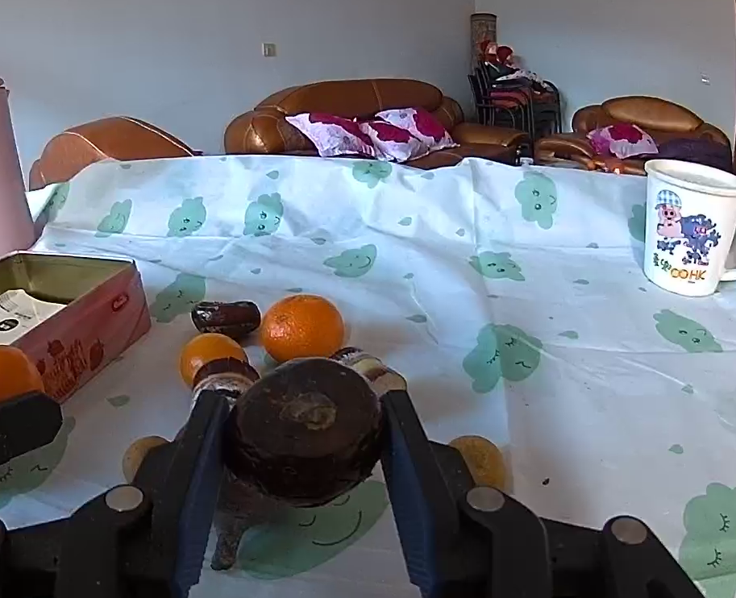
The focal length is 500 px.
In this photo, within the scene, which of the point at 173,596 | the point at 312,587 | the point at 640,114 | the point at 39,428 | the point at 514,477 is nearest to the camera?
the point at 173,596

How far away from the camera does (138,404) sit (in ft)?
0.787

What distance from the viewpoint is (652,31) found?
3243 mm

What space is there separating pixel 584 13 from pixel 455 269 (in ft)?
14.687

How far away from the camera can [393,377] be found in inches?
8.67

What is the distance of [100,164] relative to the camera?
56.2 cm

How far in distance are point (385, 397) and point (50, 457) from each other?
184 millimetres

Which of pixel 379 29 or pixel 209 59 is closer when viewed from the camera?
pixel 209 59

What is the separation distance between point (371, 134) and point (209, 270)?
2.557m

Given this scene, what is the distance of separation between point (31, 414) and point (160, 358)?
0.163m

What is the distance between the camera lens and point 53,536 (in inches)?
2.56

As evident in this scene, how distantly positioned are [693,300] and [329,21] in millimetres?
3424

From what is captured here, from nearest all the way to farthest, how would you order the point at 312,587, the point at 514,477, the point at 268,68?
1. the point at 312,587
2. the point at 514,477
3. the point at 268,68

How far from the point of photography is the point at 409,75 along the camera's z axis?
12.515 ft

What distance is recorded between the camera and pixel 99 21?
2.014 m

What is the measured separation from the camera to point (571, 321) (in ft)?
1.055

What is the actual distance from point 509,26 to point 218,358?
4.910m

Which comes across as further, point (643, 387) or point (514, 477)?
point (643, 387)

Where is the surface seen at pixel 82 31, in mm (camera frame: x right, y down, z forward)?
(-1435, -1393, 1967)

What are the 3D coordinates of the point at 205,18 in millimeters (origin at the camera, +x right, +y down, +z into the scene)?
(-914, -1656, 2456)

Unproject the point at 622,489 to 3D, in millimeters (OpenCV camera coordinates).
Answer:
(114, 83, 185)

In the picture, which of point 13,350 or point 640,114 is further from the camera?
point 640,114

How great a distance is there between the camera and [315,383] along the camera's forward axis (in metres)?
0.114
